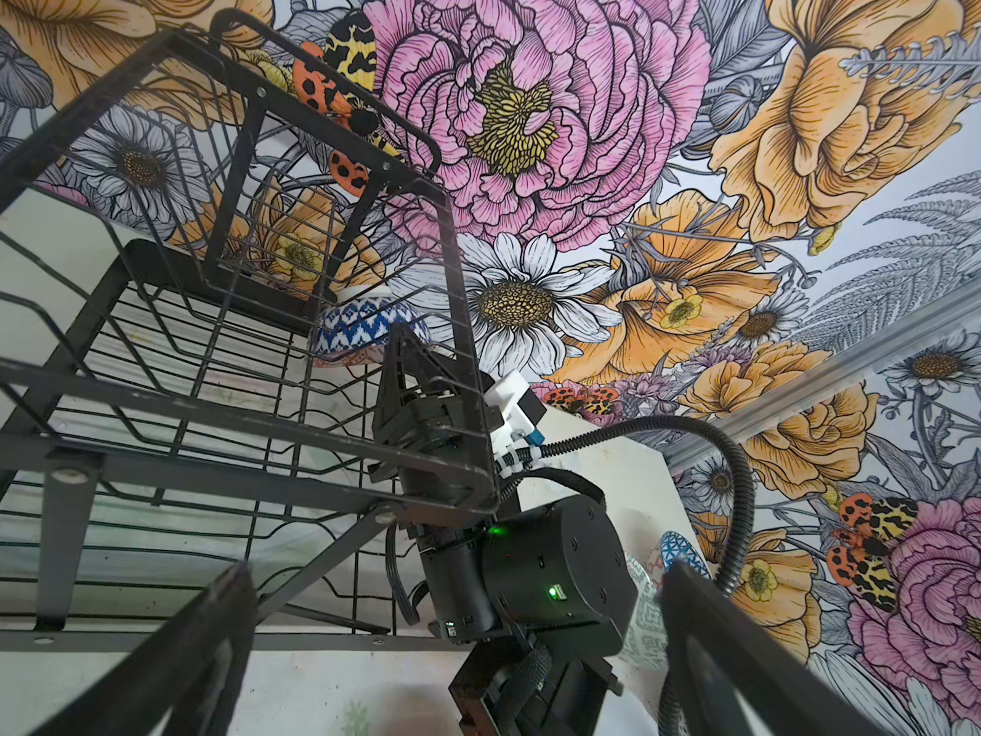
Is the zigzag bowl at (366, 334) right of the gripper or left of it?
Answer:
Hmm, left.
Can you confirm the dish rack at (55, 546) lies to the right of the end effector?
Answer:
no
What's the forward offset of the zigzag bowl at (366, 334) from the fingertips along the tool axis?
Answer:
Around 24.7 cm to go.
How far does the hand have to reach forward to get level with the dish rack at (55, 546)?
Answer:
Estimated 3.9 cm.
